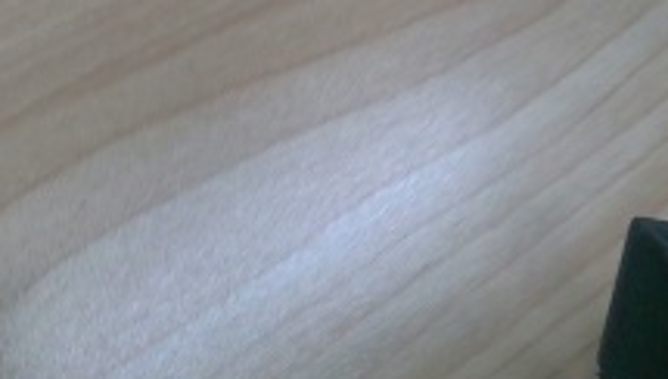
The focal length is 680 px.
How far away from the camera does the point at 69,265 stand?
0.329 feet

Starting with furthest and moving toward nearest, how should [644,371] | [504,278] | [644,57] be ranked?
1. [644,57]
2. [504,278]
3. [644,371]

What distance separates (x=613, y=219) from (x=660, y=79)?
0.032m

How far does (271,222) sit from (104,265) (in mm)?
28

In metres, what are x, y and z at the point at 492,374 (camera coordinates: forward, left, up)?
(0.106, -0.024, -0.028)

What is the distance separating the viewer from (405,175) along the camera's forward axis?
11.8cm

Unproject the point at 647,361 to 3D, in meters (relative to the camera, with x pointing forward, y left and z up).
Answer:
(0.086, -0.037, -0.021)

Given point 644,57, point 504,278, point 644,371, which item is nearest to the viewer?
point 644,371

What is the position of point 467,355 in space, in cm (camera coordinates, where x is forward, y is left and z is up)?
(10.6, -2.0, -2.6)

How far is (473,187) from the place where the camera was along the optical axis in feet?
0.393

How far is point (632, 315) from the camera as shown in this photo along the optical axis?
0.289 feet

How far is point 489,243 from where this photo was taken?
116 millimetres

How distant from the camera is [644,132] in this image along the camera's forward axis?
0.131 metres

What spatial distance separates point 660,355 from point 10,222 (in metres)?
0.092

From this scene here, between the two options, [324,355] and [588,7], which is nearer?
[324,355]

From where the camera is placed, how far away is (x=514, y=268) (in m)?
0.115

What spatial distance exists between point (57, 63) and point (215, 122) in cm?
3.0

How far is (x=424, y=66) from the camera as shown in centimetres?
12.9

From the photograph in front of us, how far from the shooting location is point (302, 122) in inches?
4.71

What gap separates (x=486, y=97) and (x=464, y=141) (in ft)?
0.034

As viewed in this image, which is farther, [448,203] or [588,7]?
[588,7]

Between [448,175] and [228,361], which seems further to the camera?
[448,175]
